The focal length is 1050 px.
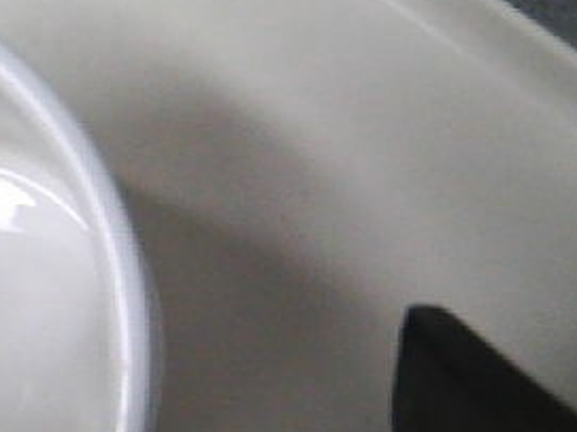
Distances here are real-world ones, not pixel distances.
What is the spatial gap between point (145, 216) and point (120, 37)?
3.7 centimetres

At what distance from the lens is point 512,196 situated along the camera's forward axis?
210mm

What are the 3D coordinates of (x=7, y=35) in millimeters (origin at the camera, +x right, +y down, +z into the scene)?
(-58, -37, 209)

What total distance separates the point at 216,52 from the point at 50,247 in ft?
0.17

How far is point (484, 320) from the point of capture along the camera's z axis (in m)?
0.21

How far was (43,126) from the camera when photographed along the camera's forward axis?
4.86 inches

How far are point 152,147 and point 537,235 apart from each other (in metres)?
0.07

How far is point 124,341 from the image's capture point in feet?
0.40

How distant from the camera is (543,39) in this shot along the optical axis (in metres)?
0.20

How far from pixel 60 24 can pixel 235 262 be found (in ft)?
0.20

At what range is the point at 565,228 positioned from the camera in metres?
0.21

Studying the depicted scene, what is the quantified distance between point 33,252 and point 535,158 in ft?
0.33

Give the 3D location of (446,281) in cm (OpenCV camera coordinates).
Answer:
(2.9, 1.2, 20.7)

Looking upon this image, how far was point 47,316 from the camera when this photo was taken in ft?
0.66

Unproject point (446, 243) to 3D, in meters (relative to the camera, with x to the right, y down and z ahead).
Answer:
(0.030, 0.005, 0.208)

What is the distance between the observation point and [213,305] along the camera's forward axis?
8.04 inches

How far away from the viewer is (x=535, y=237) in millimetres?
209

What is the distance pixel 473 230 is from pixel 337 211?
0.03 metres
